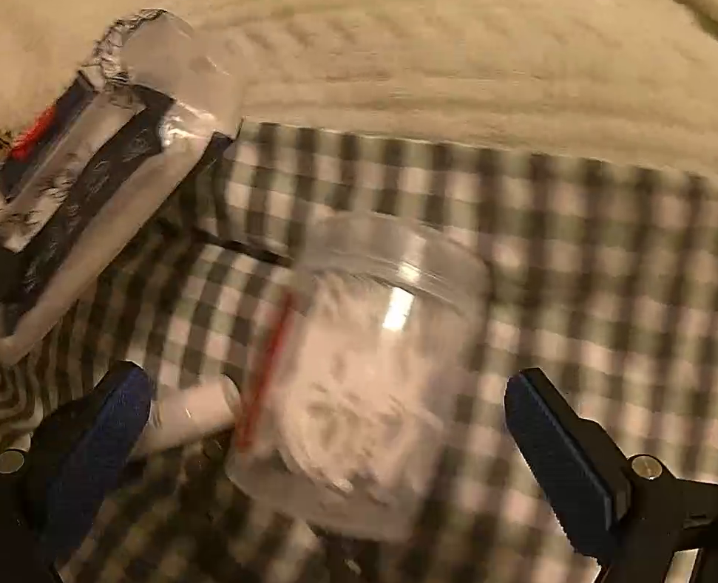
- How far away does the white tube at x=189, y=408 sit from the point where this was shot?
- 160mm
- What's the camera depth reading for the point at x=451, y=17?
- 157mm
- Looking at this photo, is the point at x=571, y=491 or the point at x=244, y=567 farther from where the picture was taken?
- The point at x=244, y=567
- Estimate depth: the point at x=90, y=456.
- 77mm
- Tell me if the point at x=343, y=100 is beyond 300mm from the camera. Write 1 for yes and 0 for no.
- 0
